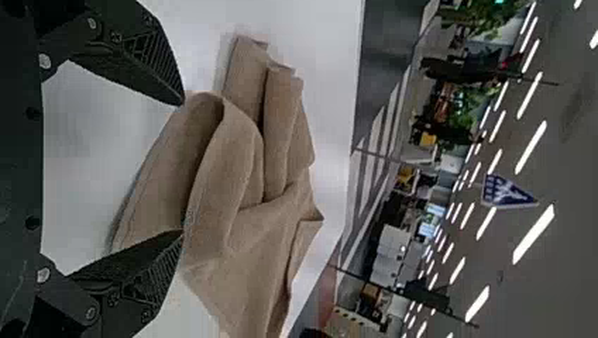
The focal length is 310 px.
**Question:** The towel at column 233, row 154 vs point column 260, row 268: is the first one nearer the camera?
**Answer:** yes

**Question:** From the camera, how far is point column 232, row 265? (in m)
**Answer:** Its depth is about 0.393 meters.

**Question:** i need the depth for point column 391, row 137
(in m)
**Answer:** Estimated at 6.521 meters.

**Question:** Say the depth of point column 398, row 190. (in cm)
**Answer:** Around 885.0 centimeters.

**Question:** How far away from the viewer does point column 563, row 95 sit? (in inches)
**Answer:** Depth: 209.3 inches.

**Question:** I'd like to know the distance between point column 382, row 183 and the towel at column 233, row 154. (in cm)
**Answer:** 746.0 centimeters or so.

